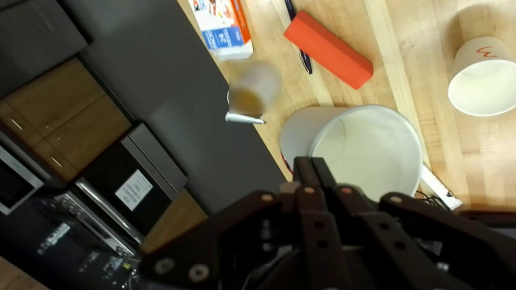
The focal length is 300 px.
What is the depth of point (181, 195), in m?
3.197
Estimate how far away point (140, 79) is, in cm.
234.3
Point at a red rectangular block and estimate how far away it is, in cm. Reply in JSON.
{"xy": [328, 50], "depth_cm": 44.6}
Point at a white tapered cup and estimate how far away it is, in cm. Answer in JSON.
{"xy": [356, 146], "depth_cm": 24.0}
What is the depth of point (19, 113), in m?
1.919
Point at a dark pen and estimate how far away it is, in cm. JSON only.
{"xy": [305, 62], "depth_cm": 51.2}
